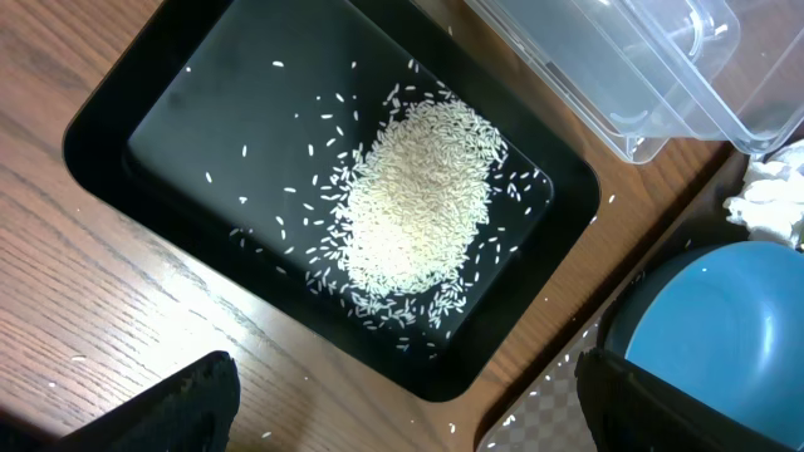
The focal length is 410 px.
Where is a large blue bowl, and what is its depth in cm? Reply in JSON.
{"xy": [712, 333], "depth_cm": 34.7}
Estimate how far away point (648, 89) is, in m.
0.24
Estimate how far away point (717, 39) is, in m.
0.31
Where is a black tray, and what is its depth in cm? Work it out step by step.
Location: (196, 98)
Endpoints: (144, 31), (545, 282)
Span in pixels = √((545 - 144)² + (282 - 31)²) = 473 px
True span ≈ 27.6 cm
Depth = focal length × true span / span in pixels = 410 × 27.6 / 473 = 23.9 cm
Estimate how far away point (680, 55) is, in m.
0.20
